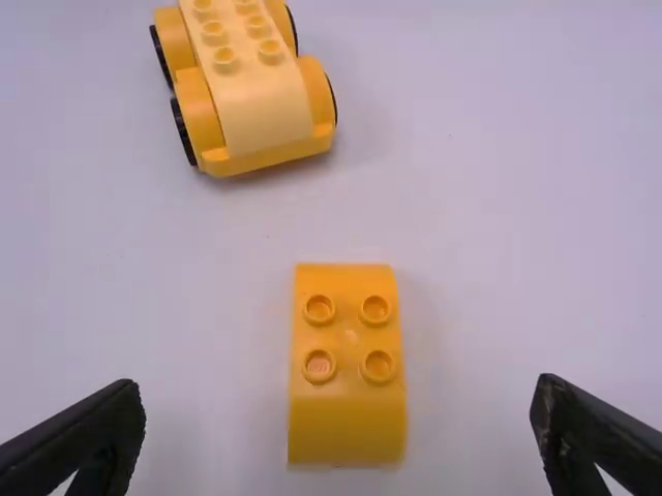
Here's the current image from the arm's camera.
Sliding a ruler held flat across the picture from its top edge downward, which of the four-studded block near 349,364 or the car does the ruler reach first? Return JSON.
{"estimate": "the car"}

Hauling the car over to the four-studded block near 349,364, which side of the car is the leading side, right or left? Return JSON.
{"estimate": "right"}

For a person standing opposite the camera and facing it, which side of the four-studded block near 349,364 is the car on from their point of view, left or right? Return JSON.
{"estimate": "right"}

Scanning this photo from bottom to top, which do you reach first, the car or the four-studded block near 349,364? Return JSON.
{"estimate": "the four-studded block"}

